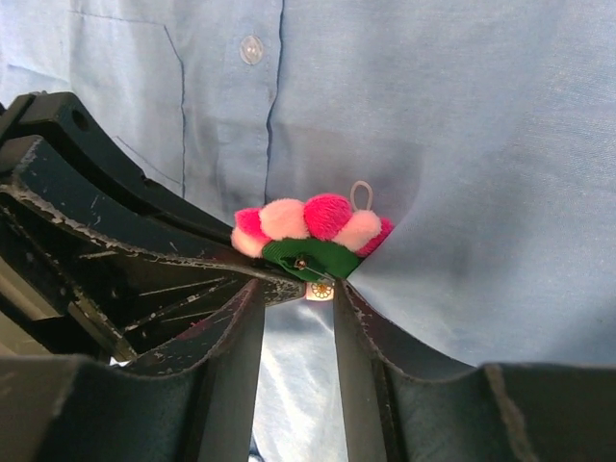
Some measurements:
Relative to the photo, should the pink flower brooch be pushed down or up so it arrives at the cloth at (x=472, y=108)?
Answer:
Up.
Horizontally in the photo, is the path from the cloth at (x=472, y=108) to the pink flower brooch to the right or to the left?
Answer:
Left.
